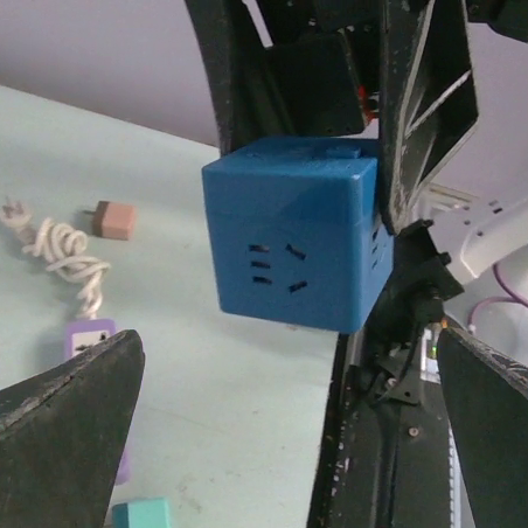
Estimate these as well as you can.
Claim one: the cube @ 301,240 sits left of the teal plug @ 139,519. Claim two: the cube @ 301,240 sits right of the teal plug. Which claim is false, the first claim or the second claim?
Options: the second claim | the first claim
Answer:
the first claim
If you crop this photo a little at a time from the bottom edge, which of the cube @ 301,240 or the teal plug gets cut off first?
Options: the cube | the teal plug
Answer:
the teal plug
To carry the teal plug over to the cube @ 301,240, should the arm head toward the left side of the frame?
Options: yes | no
Answer:
no
Would an on-camera flash light the teal plug less strongly than the cube @ 301,240?
Options: yes | no
Answer:
yes
In a depth map coloured red for near and blue for far, would the teal plug be bluer than the cube @ 301,240?
Options: no | yes
Answer:
yes
If the photo is trimmed a little at a time from the bottom, which of the teal plug or the cube @ 301,240 gets cut off first?
Options: the teal plug | the cube
Answer:
the teal plug
